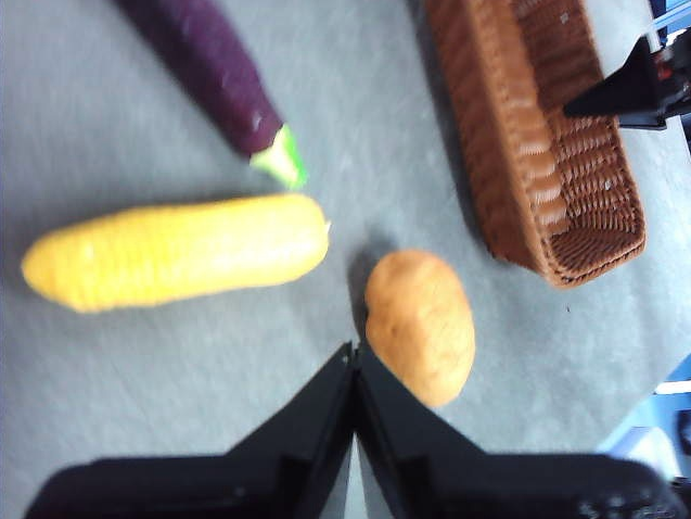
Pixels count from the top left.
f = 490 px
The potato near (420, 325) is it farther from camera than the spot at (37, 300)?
Yep
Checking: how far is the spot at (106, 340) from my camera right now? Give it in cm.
I'd say 22.0 cm.
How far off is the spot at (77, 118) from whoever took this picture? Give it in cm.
That's 23.1 cm.
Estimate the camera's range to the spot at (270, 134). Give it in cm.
25.8 cm, roughly.
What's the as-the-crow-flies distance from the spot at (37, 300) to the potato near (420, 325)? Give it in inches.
Close to 7.1 in.
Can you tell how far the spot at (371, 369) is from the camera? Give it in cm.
11.2 cm from the camera.
